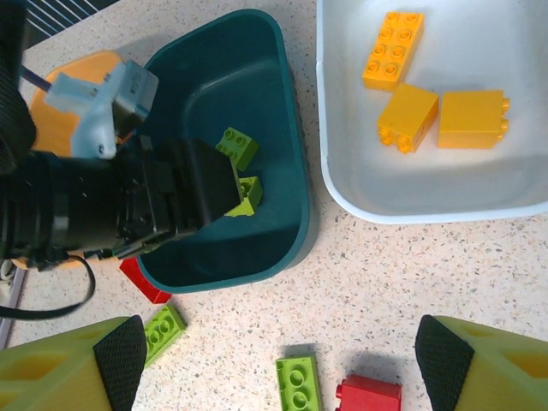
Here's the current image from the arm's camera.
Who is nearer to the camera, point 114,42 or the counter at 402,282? counter at 402,282
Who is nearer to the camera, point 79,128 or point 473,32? point 79,128
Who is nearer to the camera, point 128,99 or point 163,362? point 128,99
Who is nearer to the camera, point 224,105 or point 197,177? point 197,177
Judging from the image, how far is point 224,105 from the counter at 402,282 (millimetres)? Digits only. 254
